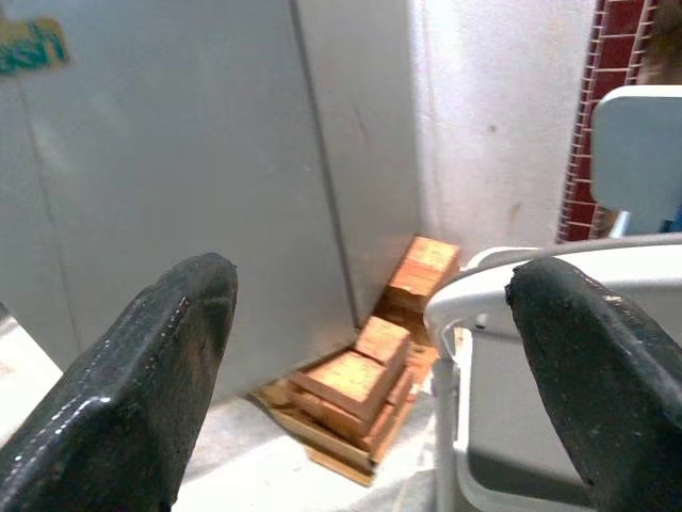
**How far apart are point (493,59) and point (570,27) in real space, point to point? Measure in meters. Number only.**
0.132

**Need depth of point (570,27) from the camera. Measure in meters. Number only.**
0.697

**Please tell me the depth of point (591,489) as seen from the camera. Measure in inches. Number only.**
2.9

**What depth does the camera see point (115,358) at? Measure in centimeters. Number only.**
6.1

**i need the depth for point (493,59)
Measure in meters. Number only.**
0.792

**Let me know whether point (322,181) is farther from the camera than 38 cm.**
yes

